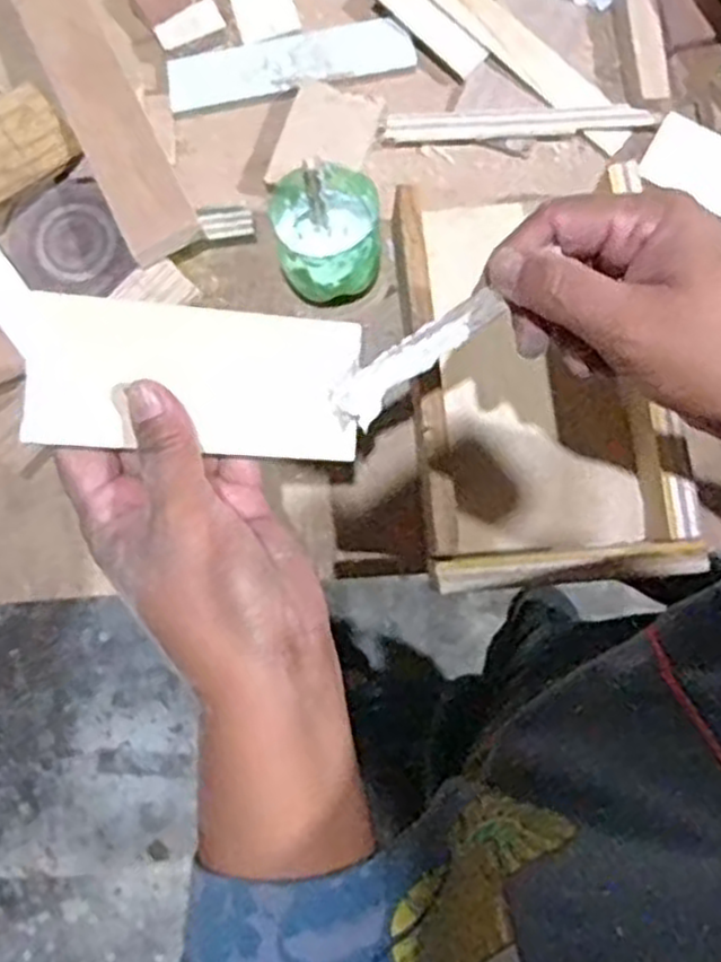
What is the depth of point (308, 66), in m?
0.504
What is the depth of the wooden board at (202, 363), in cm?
33.4
